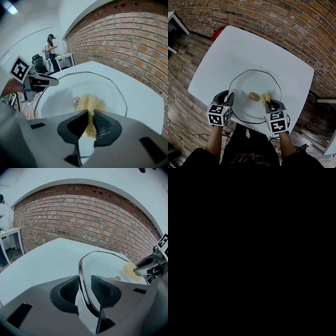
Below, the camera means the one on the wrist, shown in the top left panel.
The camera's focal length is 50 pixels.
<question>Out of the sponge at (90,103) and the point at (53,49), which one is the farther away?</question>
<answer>the point at (53,49)</answer>
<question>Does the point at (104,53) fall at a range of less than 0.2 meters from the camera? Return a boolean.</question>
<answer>false</answer>
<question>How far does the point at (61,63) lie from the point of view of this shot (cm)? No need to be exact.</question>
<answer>231 centimeters</answer>
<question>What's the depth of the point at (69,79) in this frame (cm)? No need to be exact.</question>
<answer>35 centimeters</answer>
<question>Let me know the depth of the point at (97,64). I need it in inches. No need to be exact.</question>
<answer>20 inches</answer>
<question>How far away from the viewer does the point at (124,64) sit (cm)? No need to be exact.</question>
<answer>36 centimeters</answer>
